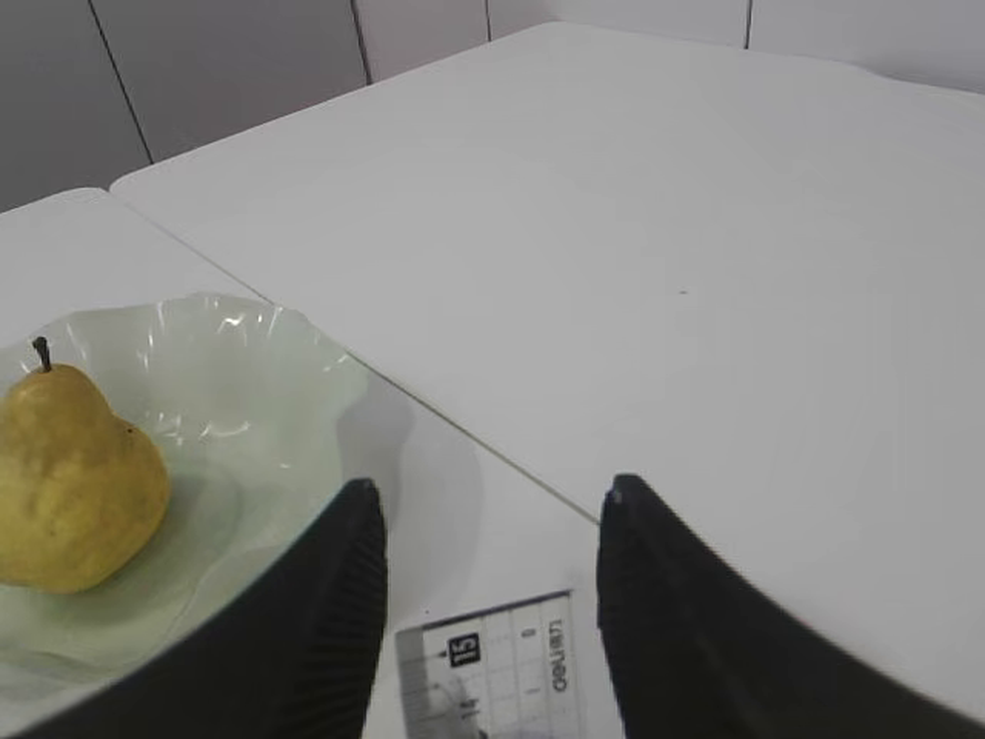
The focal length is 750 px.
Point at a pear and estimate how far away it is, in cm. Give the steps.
Location: (76, 487)
Opposite edges: (86, 374), (86, 590)
Span in the image = 590 - 374 = 216 px
Actual span ≈ 8.4 cm
Distance = focal length · actual span / span in the image = 750 · 8.4 / 216 = 29.2 cm
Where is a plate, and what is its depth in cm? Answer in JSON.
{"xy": [260, 385], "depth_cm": 37.8}
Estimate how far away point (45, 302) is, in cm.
53.0
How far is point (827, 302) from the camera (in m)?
0.434
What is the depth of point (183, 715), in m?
0.062
